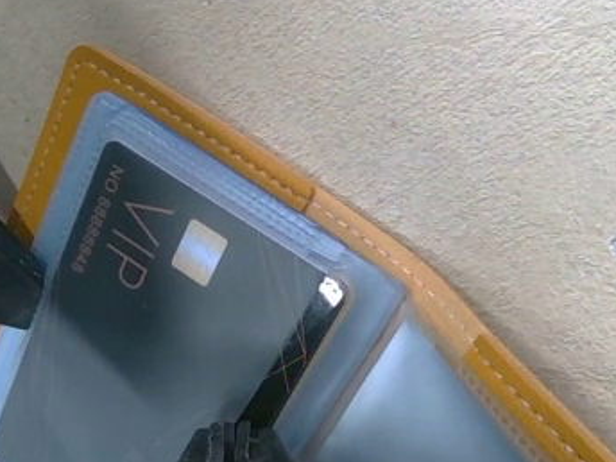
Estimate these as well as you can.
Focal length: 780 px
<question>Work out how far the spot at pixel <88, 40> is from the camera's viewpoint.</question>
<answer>164 mm</answer>
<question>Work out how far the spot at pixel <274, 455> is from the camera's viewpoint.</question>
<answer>120 mm</answer>
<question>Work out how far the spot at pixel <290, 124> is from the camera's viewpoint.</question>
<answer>148 mm</answer>
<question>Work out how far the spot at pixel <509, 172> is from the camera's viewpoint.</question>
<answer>134 mm</answer>
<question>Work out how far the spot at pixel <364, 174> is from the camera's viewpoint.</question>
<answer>144 mm</answer>
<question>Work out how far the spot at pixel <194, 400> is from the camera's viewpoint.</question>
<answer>152 mm</answer>
